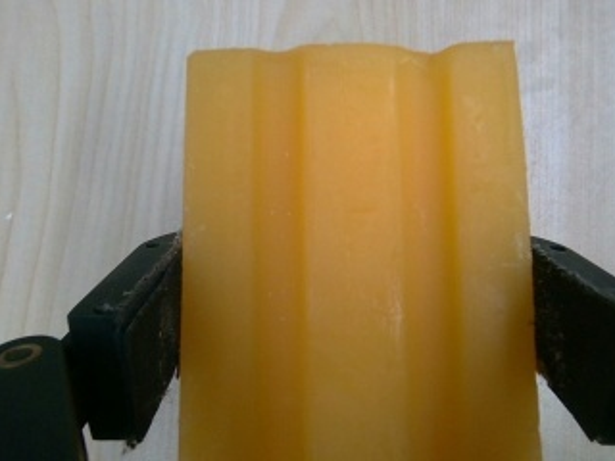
Prompt: what is distance of the spot at pixel (72, 89) to the camera
Response: Somewhere near 7.3 inches.

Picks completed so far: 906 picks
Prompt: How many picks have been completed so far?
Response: 906 picks

Prompt: Where along the depth axis is the block at (356, 260), counting from the camera?
Response: 2.8 inches or so.

Prompt: depth of the spot at pixel (264, 296)
Response: It's about 2.9 inches away.

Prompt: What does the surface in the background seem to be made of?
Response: It seems to be made of wood, or a wood-look material.

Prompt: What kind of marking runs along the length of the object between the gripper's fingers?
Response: Straight lengthwise grooves

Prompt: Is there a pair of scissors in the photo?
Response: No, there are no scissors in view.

